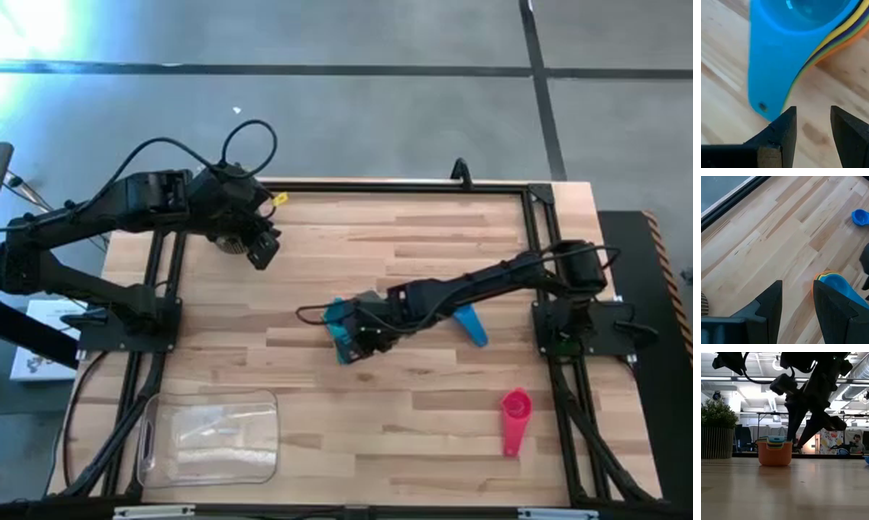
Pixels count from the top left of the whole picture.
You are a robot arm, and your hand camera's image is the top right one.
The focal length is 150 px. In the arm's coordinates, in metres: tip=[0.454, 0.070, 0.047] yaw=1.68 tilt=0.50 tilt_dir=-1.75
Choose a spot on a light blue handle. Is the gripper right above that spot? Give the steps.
Light blue handle: pixel (769, 66)
Going straight down, the gripper lands at: (834, 95)
Error right in the picture ≈ -0.023 m
Error up in the picture ≈ 0.033 m
Picture right, in the arm's axes = (cos(yaw), sin(yaw)) = (cos(1.68), sin(1.68)) = (-0.109, 0.994)
Picture up, in the arm's axes = (-sin(yaw), cos(yaw)) = (-0.994, -0.109)
Move = error right · picture right + error up · picture up = -0.023 · (-0.109, 0.994) + 0.033 · (-0.994, -0.109) = (-0.030, -0.026) m
Goal = tip + move = (0.454, 0.070) + (-0.030, -0.026) = (0.424, 0.044) m
Distance to move = √((-0.030)² + (-0.026)²) = 0.040 m
Lined up (within 0.02 m)? 0.040 ≥ 0.02, so no
